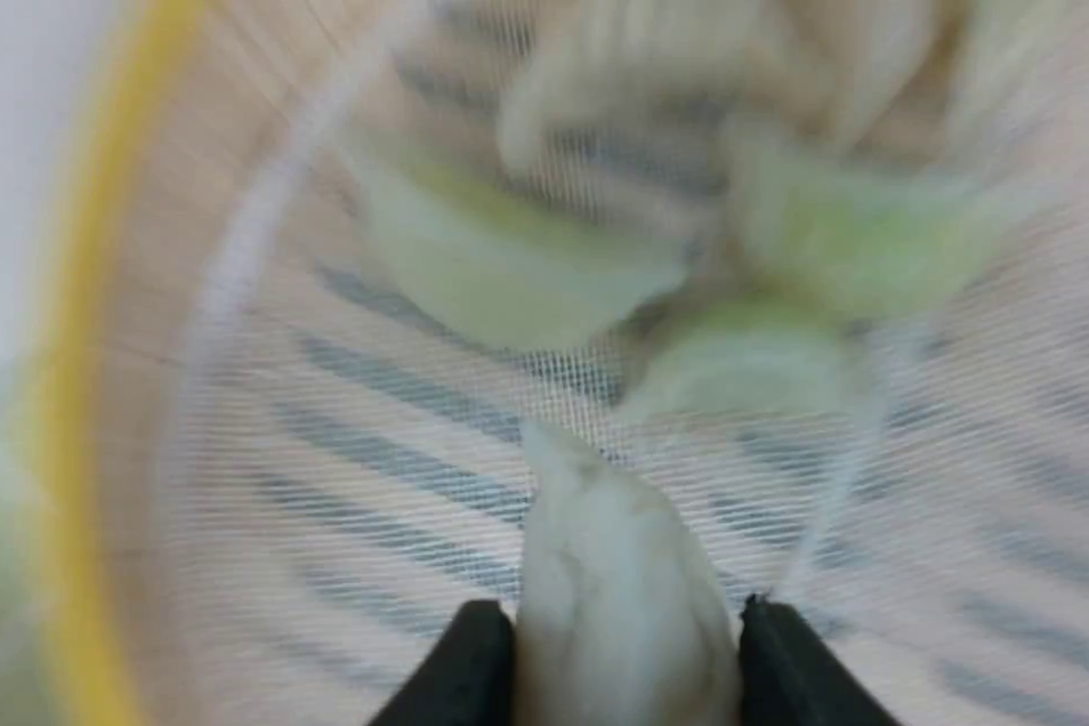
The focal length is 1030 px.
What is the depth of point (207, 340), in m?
0.170
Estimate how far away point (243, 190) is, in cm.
16.4
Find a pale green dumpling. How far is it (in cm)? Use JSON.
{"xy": [869, 238], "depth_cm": 17.7}
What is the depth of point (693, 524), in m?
0.183
